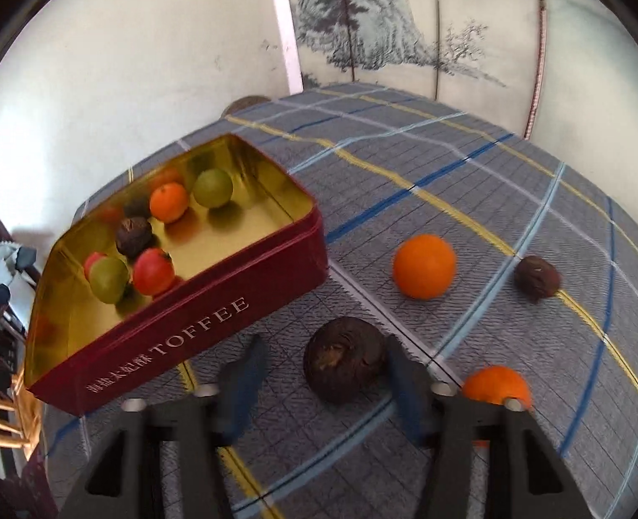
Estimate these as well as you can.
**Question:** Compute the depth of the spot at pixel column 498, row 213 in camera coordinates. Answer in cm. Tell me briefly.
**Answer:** Close to 18.1 cm.

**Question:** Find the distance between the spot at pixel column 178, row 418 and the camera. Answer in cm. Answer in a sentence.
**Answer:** I'd say 5.9 cm.

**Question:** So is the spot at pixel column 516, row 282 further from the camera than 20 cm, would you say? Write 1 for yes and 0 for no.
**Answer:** 0

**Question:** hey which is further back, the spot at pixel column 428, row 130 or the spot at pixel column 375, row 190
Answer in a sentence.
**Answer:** The spot at pixel column 428, row 130, it's more distant.

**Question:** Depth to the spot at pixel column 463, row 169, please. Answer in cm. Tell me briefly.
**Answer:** Close to 23.1 cm.

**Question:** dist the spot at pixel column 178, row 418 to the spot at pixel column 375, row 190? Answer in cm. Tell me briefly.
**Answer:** Roughly 20.7 cm.

